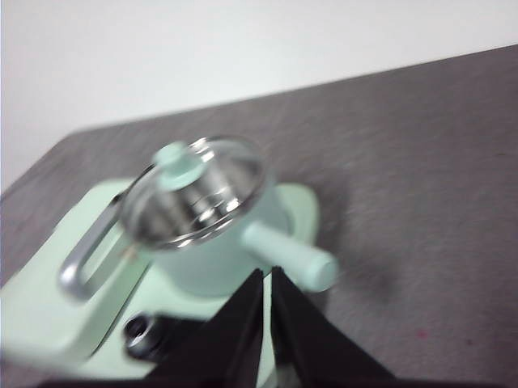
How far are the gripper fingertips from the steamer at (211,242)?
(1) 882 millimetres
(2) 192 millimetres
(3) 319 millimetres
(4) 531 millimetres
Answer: 2
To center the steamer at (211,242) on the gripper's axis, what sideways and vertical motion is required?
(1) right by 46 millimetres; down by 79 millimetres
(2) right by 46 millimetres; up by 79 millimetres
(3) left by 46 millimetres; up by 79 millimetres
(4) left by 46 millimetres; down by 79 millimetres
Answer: 4
